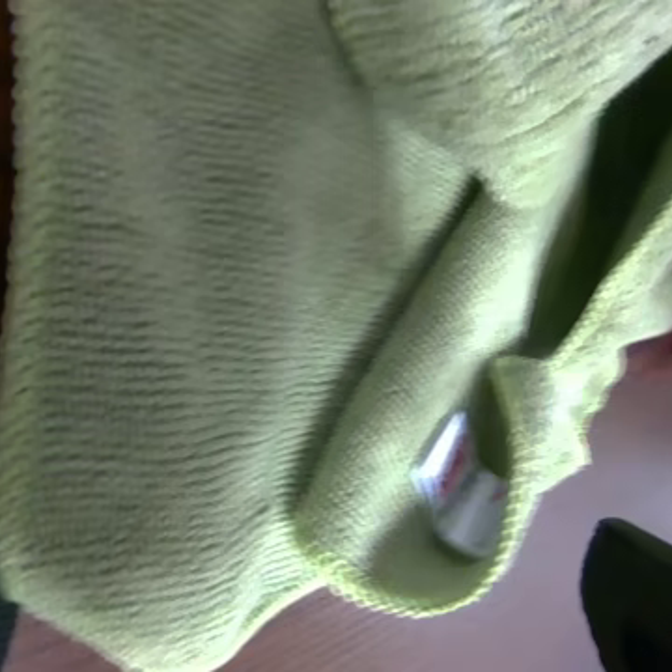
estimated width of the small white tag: 1.8 centimetres
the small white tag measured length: 2.6 centimetres
